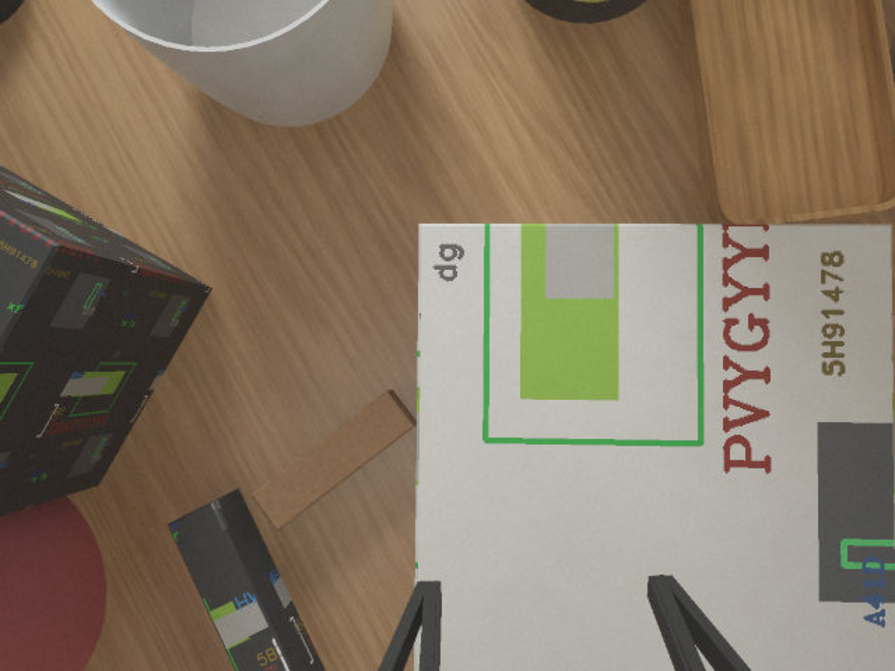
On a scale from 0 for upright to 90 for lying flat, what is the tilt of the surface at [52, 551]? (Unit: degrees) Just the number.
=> 4
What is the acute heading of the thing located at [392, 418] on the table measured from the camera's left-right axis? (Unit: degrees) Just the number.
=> 37
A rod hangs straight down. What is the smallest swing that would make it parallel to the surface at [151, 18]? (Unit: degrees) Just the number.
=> 5
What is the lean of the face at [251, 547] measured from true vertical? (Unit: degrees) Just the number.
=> 0
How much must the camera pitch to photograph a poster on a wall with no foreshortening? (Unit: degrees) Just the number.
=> 86
